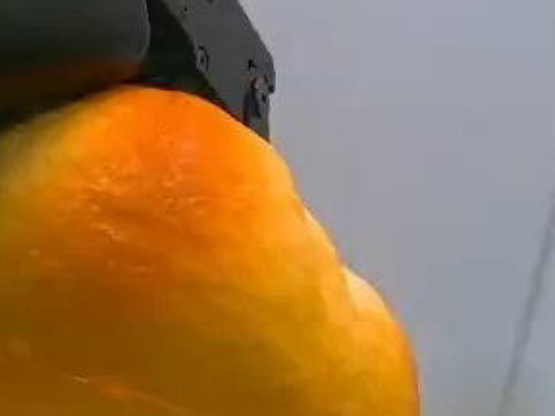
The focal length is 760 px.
- What's the camera depth reading for the spot at pixel (x=421, y=299)?
1) 49 cm
2) 99 cm
- 1
- How far into the scene is the spot at pixel (x=432, y=282), counting from the camera?
1) 24 cm
2) 49 cm
3) 34 cm
- 2
- How long would a straight line from the spot at pixel (x=432, y=282) to the spot at pixel (x=492, y=376) be?
1) 8 cm
2) 5 cm
- 1
- Need depth of the spot at pixel (x=357, y=93) from the camera.
1) 25 cm
2) 13 cm
3) 46 cm
- 3
- The spot at pixel (x=372, y=70) — depth?
1) 21 cm
2) 46 cm
3) 101 cm
- 2
- How far off is the spot at pixel (x=363, y=195) from the spot at pixel (x=357, y=93)?
1) 14 cm
2) 9 cm
3) 6 cm
- 3
- What is the distance between the spot at pixel (x=421, y=299) and the spot at pixel (x=338, y=51), measured point to point?
1) 24 cm
2) 16 cm
3) 11 cm
4) 34 cm
- 2
- Can you tell how far the spot at pixel (x=338, y=51) is from the camera?
1) 30 cm
2) 104 cm
3) 45 cm
4) 69 cm
- 3
